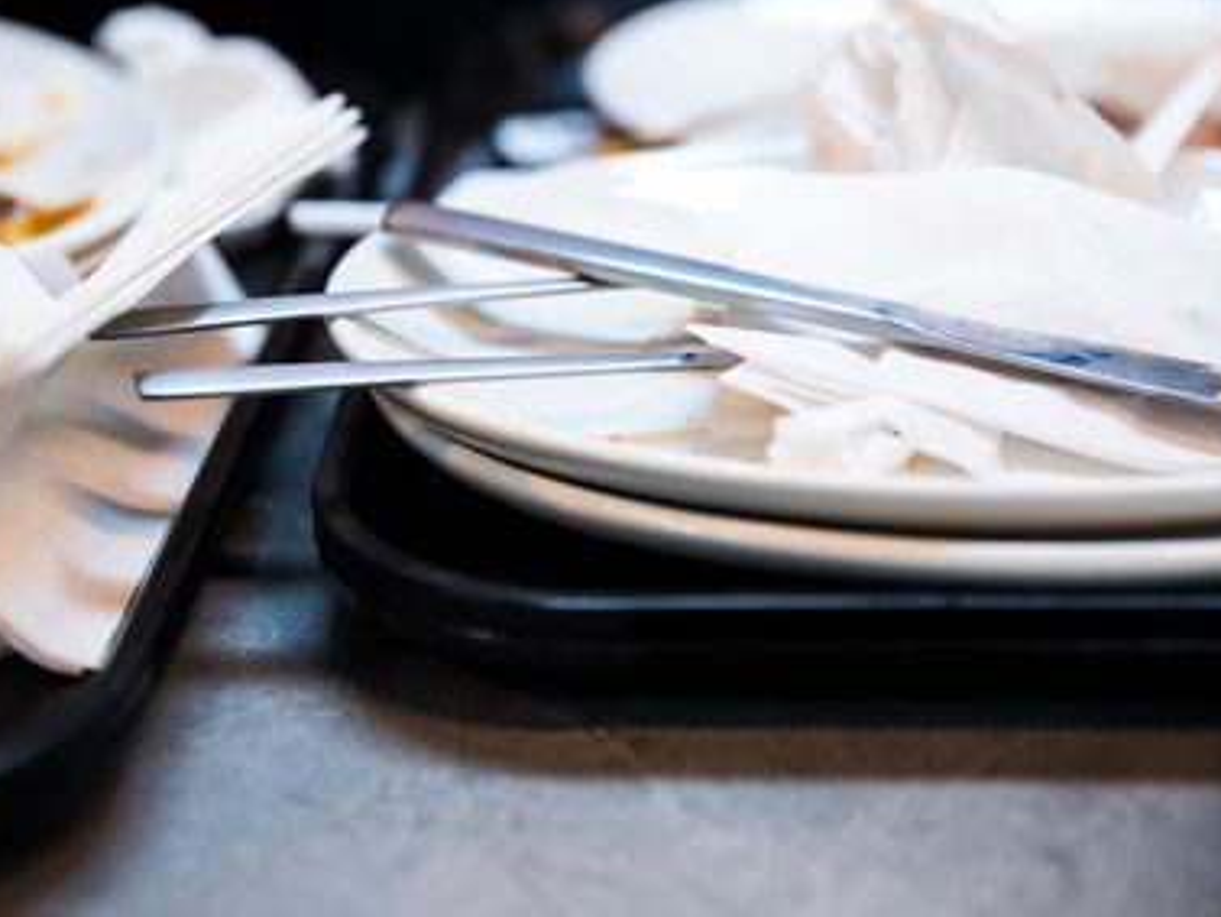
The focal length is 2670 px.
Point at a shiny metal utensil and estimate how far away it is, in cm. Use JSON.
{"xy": [409, 371], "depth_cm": 59.8}
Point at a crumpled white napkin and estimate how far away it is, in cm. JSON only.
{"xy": [957, 98], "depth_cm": 69.2}
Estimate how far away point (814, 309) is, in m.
0.616
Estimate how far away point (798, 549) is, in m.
0.558
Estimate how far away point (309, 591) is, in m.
0.620
